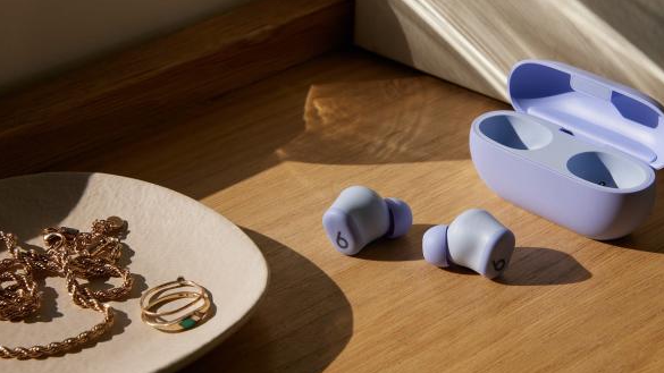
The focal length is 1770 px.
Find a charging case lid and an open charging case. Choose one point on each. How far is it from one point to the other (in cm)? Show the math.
Charging case lid: pixel (595, 109), depth ≈ 56.4 cm
Open charging case: pixel (576, 149), depth ≈ 54.5 cm
Offset in the image plane ≈ 1.5 cm
Depth offset = 56.4 - 54.5 = 1.9 cm
Distance = √(offset in the image plane² + depth offset²) = √(1.5² + 1.9²) = 2.4 cm
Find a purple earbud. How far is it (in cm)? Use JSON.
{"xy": [470, 244], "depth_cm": 51.6}
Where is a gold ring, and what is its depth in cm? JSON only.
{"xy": [183, 311], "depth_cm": 49.6}
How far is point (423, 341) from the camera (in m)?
0.499
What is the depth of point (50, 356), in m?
0.484
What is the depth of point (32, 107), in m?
0.575
